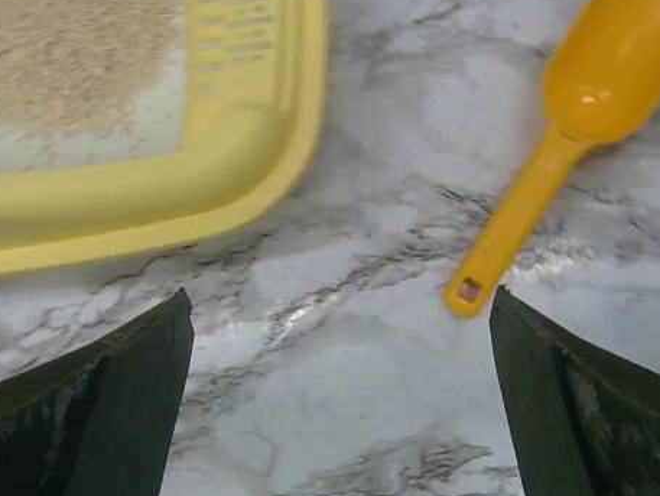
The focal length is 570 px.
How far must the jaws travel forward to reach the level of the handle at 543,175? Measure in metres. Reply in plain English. Along where the gripper points, the separation between its tips and the handle at 543,175 is 0.134 metres.
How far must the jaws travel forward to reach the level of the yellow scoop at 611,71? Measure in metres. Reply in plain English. Along where the gripper points, the separation between its tips and the yellow scoop at 611,71 is 0.167 metres.
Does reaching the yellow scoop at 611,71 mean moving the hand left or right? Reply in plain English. With the gripper as reference, the yellow scoop at 611,71 sits to the right.
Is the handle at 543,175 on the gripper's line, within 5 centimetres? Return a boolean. False
